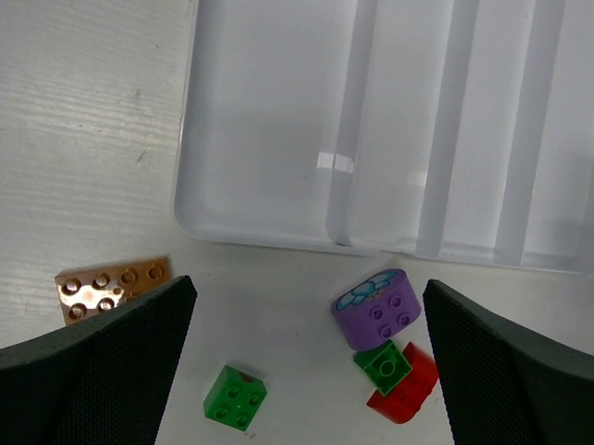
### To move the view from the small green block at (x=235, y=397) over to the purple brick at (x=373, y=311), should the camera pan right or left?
Right.

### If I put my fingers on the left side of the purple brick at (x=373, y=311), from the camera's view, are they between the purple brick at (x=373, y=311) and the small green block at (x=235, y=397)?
Yes.

